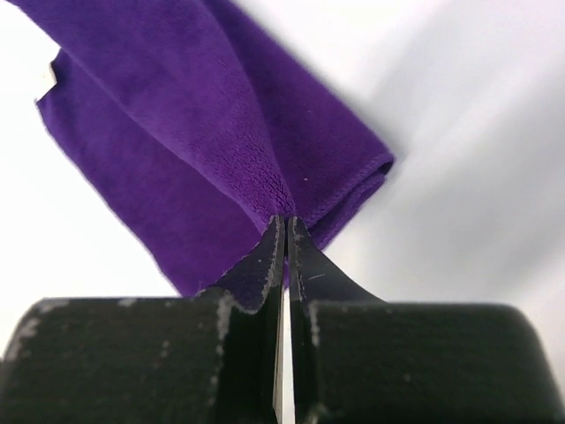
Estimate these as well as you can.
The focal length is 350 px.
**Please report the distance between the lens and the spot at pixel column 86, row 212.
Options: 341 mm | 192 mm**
341 mm

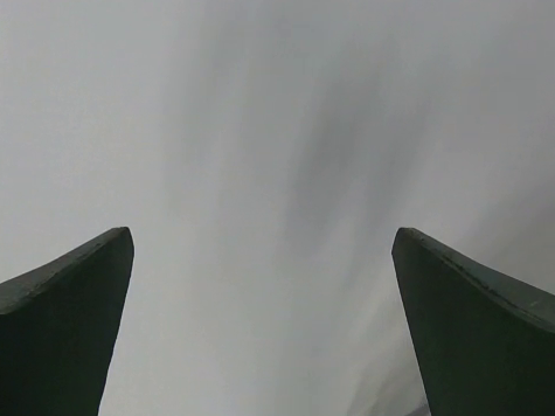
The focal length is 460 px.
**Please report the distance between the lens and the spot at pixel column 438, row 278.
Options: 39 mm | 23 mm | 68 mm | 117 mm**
117 mm

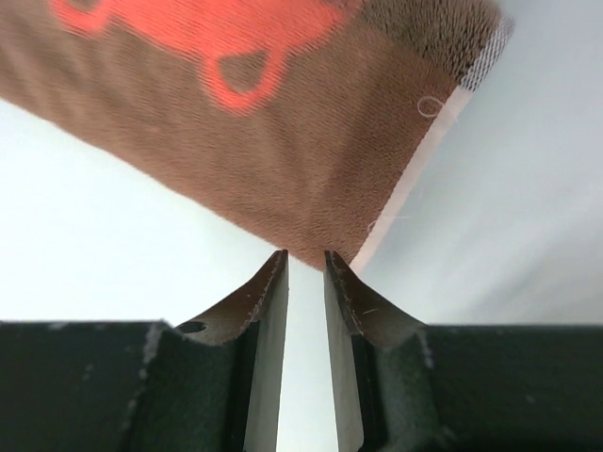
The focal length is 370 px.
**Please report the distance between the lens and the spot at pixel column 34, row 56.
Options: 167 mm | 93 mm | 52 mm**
167 mm

